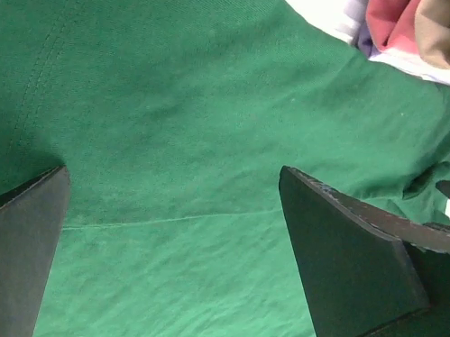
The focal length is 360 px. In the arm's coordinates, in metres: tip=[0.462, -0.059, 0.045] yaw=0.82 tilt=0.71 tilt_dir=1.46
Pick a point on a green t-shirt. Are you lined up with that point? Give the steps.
Green t-shirt: pixel (125, 60)
Where the gripper would land if lowered vertically: (148, 153)
Gap right in the picture ≈ -0.008 m
Gap up in the picture ≈ 0.046 m
Picture right, in the arm's axes = (cos(yaw), sin(yaw)) = (cos(0.82), sin(0.82)) = (0.682, 0.731)
Picture up, in the arm's axes = (-sin(yaw), cos(yaw)) = (-0.731, 0.682)
Move = gap right * picture right + gap up * picture up = -0.008 * (0.682, 0.731) + 0.046 * (-0.731, 0.682) = (-0.039, 0.026) m
New position = tip + move = (0.462, -0.059) + (-0.039, 0.026) = (0.423, -0.033) m
Distance to move = sqrt((-0.039)^2 + 0.026^2) = 0.047 m
Lined up (within 0.02 m)? 0.047 >= 0.02, so no
